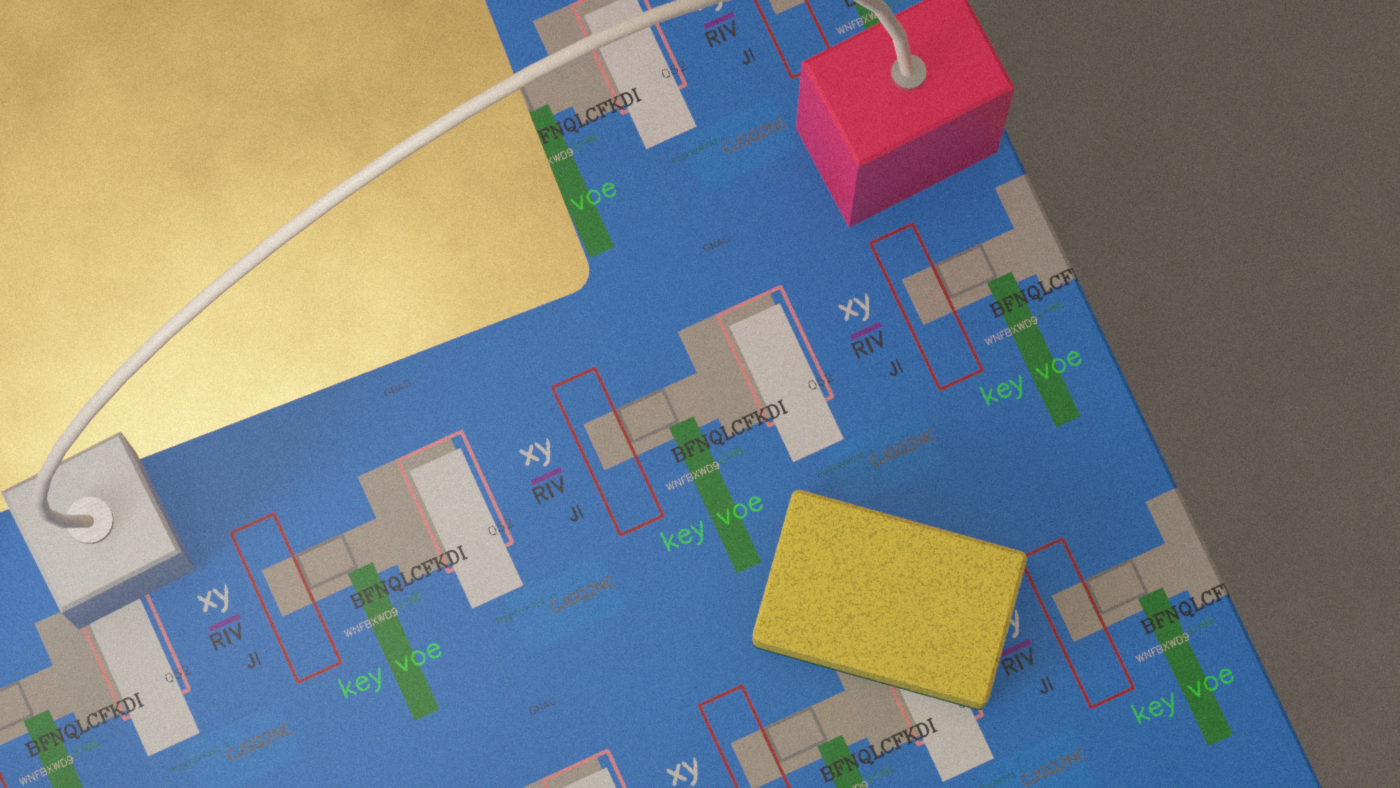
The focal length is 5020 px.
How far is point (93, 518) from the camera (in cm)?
225.5
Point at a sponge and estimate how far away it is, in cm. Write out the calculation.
Position in the image: (889, 600)
Opposite edges: (771, 567), (1006, 632)
Span in the image = sqrt((1006 - 771)^2 + (632 - 567)^2) = 244 px
Actual span ≈ 11.1 cm
Depth = focal length * actual span / span in the image = 5020 * 11.1 / 244 = 228.4 cm
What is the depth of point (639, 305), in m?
2.345
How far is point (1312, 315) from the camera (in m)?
3.257
